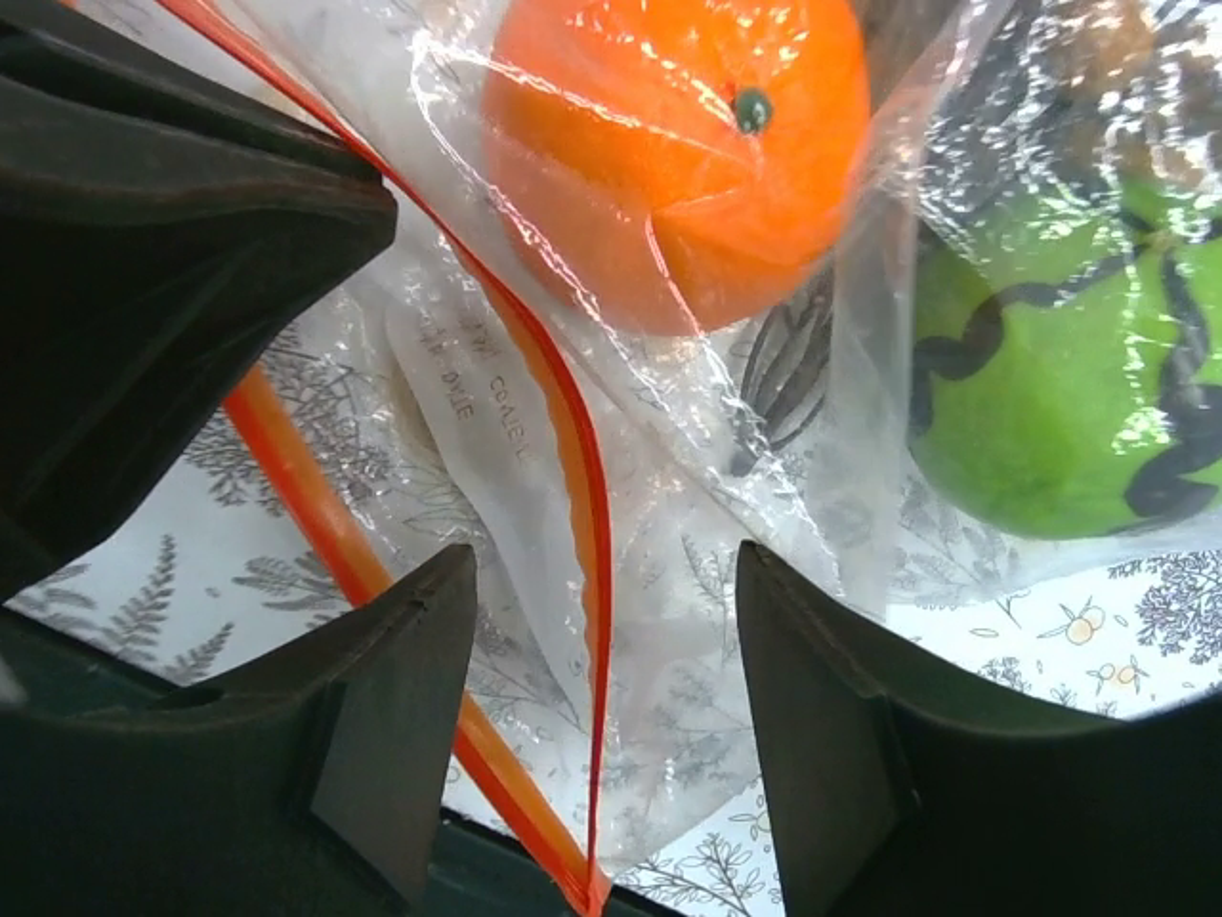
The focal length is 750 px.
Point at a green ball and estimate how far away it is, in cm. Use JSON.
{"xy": [1066, 415], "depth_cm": 14.3}
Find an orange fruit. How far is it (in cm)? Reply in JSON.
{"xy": [673, 142], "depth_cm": 12.1}
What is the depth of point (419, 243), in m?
0.18
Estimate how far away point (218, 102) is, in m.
0.10
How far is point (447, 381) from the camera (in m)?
0.19
